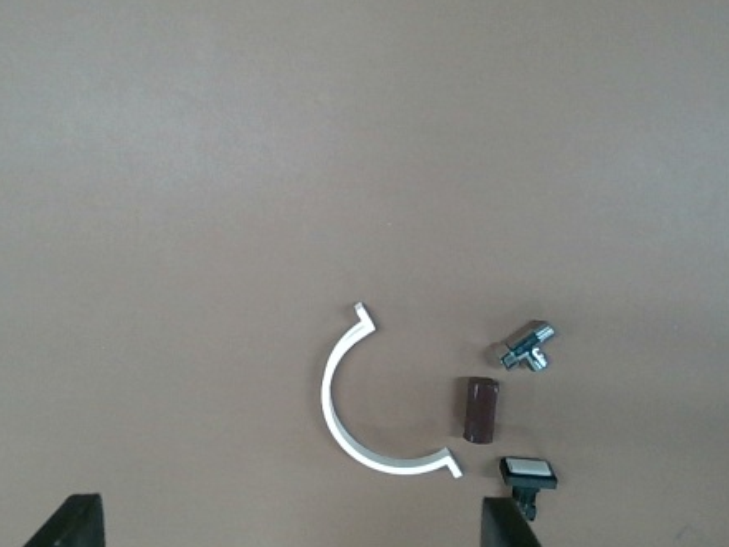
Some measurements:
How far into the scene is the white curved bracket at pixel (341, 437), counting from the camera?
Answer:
63 cm
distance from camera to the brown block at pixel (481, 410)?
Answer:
63 cm
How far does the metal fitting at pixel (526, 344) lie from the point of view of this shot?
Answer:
63 cm
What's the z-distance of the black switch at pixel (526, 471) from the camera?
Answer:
63 cm
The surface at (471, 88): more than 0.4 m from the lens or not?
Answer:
yes
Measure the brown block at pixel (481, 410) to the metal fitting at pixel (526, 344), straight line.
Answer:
8 cm
